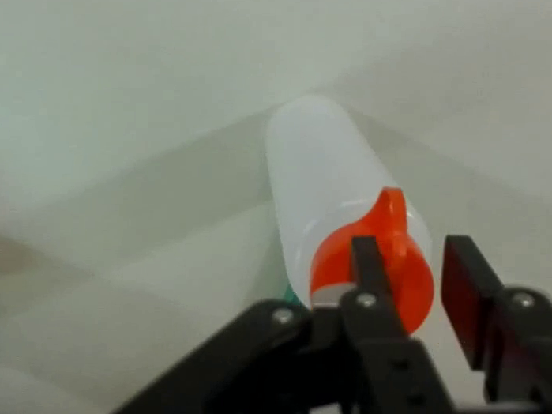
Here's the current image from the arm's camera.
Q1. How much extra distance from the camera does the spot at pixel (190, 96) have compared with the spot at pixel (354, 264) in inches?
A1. 7.4 in.

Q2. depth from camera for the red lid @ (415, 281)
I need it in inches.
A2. 6.5 in.

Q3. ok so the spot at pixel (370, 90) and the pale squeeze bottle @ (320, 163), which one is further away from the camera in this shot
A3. The spot at pixel (370, 90).

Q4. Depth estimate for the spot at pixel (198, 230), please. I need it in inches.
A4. 14.7 in.

